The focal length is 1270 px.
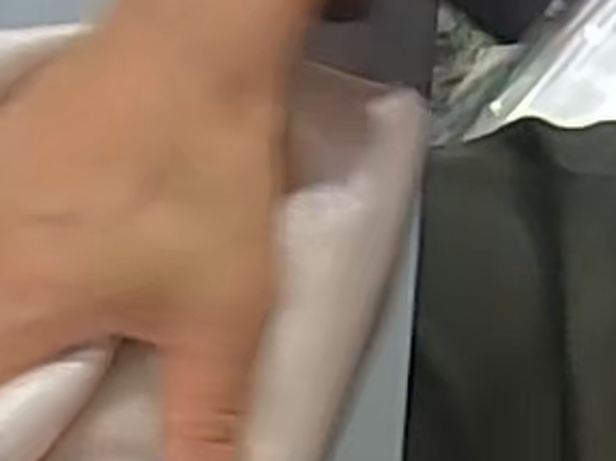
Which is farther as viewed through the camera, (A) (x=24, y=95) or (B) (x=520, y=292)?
(B) (x=520, y=292)

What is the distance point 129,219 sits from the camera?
32.5 cm

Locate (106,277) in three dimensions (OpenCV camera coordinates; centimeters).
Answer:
(-5.2, 1.2, 32.4)

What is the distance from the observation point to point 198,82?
1.077 feet

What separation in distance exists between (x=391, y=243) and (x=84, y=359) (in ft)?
0.308

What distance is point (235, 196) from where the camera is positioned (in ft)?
1.097

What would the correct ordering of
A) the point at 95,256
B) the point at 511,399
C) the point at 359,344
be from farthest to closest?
the point at 511,399 → the point at 359,344 → the point at 95,256

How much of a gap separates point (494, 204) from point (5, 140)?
0.205m

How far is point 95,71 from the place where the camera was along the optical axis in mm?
340

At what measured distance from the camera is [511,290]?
1.527ft

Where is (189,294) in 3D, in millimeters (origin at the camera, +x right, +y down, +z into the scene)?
(-31, 17, 330)

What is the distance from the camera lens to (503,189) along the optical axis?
0.489m

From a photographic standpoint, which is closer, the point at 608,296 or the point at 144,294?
the point at 144,294

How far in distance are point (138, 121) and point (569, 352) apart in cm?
21.2

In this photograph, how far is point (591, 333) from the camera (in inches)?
18.64

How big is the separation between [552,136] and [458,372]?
11.6 cm

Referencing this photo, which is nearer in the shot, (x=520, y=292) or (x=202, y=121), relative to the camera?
(x=202, y=121)

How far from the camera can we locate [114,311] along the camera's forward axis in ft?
1.082

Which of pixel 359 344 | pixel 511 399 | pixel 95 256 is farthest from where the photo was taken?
pixel 511 399

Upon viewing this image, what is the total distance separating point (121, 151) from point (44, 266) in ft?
0.118

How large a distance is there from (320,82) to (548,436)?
16.1 centimetres

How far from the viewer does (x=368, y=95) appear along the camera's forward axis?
0.372m

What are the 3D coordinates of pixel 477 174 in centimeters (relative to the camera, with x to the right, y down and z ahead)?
(6.5, -2.2, 49.8)
